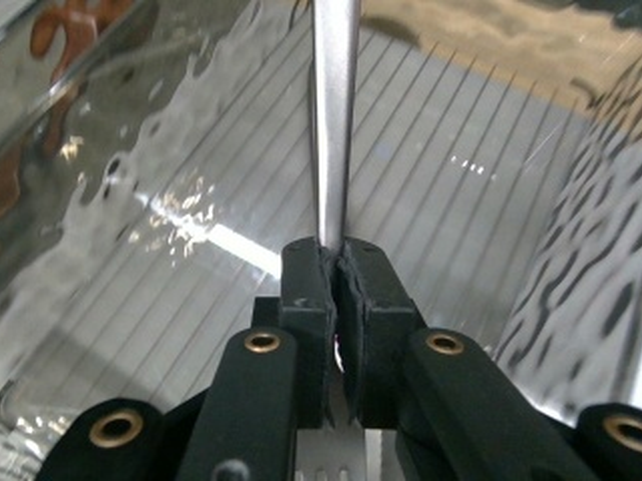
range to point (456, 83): 21.7 centimeters
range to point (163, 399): 15.1 centimeters
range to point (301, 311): 7.2 centimeters
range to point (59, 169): 15.9 centimeters
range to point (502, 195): 19.3 centimeters
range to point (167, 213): 17.9 centimeters
